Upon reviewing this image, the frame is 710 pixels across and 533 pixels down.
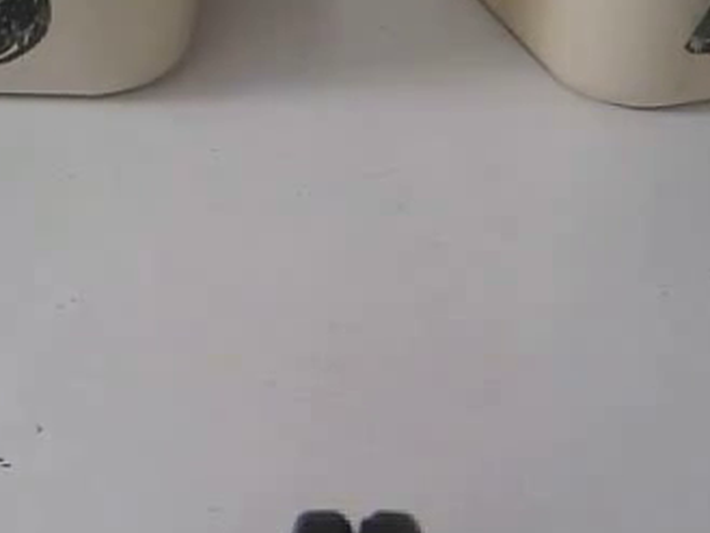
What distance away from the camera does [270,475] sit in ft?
0.99

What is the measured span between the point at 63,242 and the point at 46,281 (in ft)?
0.08

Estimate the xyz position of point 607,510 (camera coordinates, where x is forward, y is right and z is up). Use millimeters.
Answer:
(295, 70, -68)

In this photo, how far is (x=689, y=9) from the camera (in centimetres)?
45.5

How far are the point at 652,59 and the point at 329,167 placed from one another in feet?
0.49

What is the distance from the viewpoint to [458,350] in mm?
351

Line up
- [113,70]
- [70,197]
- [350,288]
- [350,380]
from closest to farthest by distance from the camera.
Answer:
1. [350,380]
2. [350,288]
3. [70,197]
4. [113,70]

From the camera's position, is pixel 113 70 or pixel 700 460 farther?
pixel 113 70

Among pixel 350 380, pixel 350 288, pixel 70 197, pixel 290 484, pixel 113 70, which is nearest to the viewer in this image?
pixel 290 484

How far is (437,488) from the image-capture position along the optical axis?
0.985 feet

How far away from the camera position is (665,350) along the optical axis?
13.99 inches

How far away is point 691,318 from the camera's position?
371mm

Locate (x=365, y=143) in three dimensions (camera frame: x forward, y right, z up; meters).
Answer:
(0.464, 0.005, 0.053)

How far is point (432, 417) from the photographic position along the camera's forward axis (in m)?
0.33

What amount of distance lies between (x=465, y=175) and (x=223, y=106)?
119 millimetres

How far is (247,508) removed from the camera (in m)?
0.29

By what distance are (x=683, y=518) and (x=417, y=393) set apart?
87mm

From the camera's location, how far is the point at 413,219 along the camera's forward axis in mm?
417

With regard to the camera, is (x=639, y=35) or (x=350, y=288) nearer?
(x=350, y=288)

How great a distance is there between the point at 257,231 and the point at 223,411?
0.10 meters

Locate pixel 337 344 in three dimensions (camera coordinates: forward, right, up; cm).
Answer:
(35.3, -0.6, -2.6)

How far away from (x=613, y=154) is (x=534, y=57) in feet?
0.30

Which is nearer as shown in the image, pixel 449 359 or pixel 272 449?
pixel 272 449
